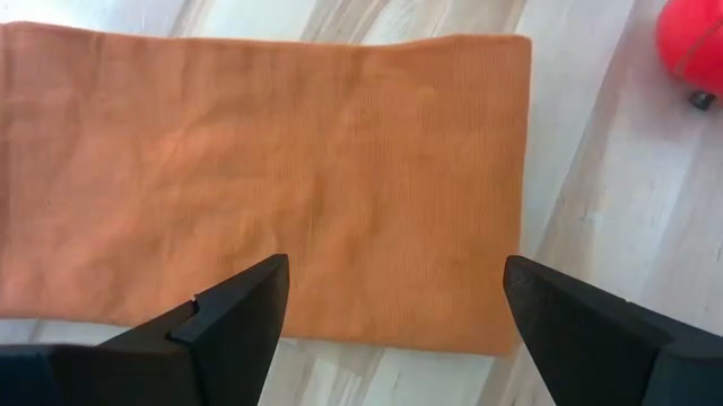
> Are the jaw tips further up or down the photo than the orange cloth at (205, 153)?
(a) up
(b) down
(b) down
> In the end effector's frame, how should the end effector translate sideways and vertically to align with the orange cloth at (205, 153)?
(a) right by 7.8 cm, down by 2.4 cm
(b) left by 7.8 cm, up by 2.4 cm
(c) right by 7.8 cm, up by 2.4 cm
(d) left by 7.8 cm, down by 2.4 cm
(b) left by 7.8 cm, up by 2.4 cm
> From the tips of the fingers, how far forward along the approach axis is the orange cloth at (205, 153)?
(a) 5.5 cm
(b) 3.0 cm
(a) 5.5 cm
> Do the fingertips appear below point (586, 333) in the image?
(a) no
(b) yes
(a) no
